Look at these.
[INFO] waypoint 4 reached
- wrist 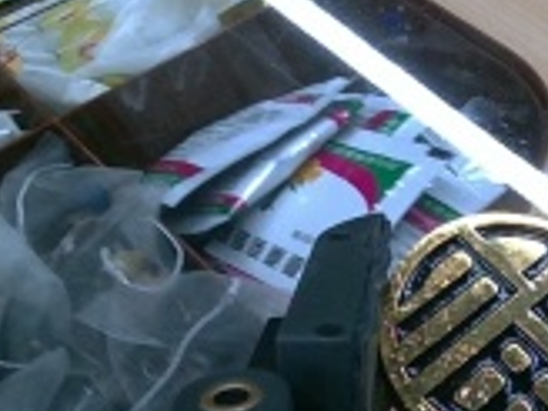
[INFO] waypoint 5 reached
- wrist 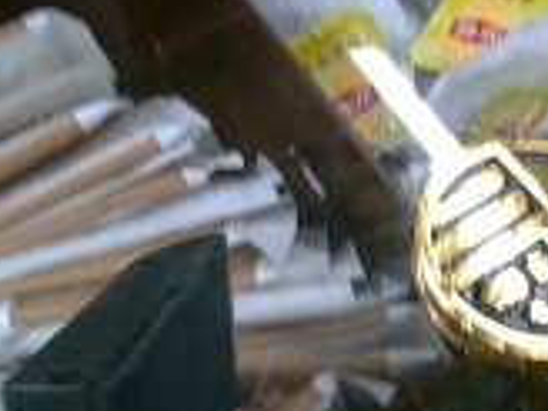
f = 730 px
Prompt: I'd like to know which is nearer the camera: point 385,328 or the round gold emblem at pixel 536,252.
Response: The round gold emblem at pixel 536,252, it seems.

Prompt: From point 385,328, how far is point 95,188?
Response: They're about 2.9 in apart.

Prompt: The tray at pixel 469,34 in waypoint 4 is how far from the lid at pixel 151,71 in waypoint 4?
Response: That's roughly 4.4 in.

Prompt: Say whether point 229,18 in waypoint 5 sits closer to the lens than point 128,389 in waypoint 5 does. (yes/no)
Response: no

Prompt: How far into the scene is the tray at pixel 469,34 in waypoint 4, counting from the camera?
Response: Somewhere near 10.1 in.

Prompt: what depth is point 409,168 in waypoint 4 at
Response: Depth: 9.1 in.

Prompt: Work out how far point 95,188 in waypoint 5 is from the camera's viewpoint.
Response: Depth: 6.3 in.

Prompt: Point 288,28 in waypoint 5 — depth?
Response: Somewhere near 7.0 in.

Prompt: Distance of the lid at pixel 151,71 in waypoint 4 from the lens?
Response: Depth: 10.7 in.

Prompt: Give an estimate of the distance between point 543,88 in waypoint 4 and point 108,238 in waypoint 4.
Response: About 5.7 in, straight-line.

